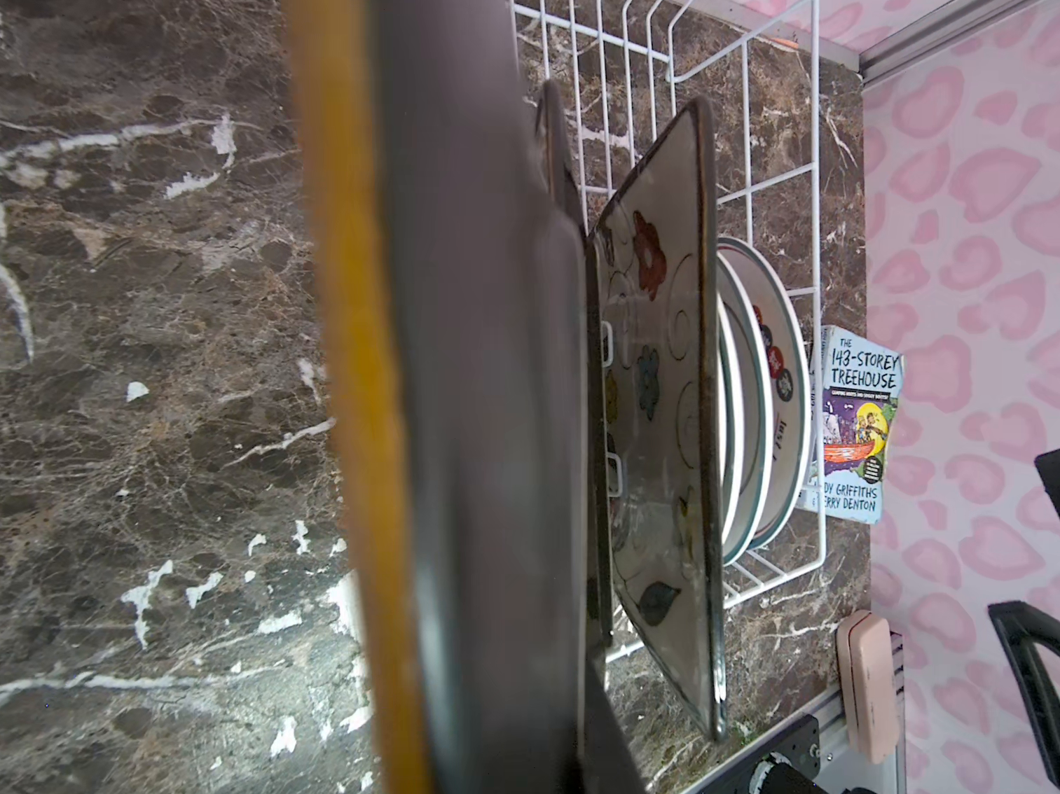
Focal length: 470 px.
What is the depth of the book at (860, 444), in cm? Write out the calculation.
True span ≈ 20.2 cm
Edges: (859, 521), (863, 338)
Span in pixels = √((863 - 859)² + (521 - 338)²) = 183 px
Distance = focal length × true span / span in pixels = 470 × 20.2 / 183 = 51.9 cm
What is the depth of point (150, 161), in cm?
25.5
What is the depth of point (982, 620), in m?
0.600
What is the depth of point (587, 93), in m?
0.387
